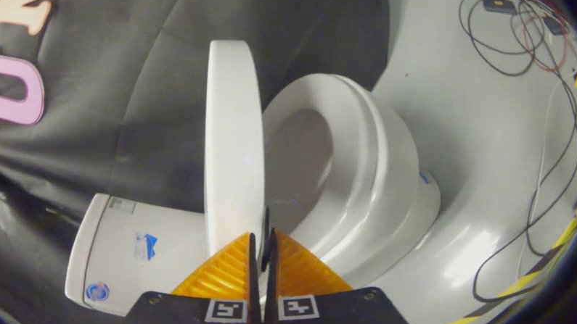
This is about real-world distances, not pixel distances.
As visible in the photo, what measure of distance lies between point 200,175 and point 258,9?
0.62 metres

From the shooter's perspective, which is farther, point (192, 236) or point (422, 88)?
point (422, 88)

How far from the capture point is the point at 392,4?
2.136 feet

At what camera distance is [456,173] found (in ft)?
1.42

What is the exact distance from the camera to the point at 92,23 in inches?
13.75

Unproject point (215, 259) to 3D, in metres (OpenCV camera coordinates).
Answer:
(-0.036, 0.059, 0.111)

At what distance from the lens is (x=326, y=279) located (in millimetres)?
97

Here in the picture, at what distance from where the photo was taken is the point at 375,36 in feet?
2.06

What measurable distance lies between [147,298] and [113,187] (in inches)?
33.38

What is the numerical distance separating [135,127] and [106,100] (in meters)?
0.13

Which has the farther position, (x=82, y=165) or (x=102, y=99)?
(x=82, y=165)

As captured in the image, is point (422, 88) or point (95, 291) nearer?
point (95, 291)

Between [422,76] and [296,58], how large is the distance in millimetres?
376

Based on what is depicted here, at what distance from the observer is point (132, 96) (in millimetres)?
526

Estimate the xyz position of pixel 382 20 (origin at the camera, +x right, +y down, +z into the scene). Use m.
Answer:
(0.336, -0.527, 0.617)

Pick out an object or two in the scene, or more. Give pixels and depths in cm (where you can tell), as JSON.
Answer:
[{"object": "black cloth wall", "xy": [138, 56], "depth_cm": 46.3}, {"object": "white toilet lid", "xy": [234, 143]}, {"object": "seat", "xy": [348, 150]}, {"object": "tank", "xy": [131, 248], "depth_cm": 35.2}, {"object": "white floor", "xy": [479, 114]}]

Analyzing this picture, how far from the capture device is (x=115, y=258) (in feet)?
1.03

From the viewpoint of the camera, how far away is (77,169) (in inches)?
23.31
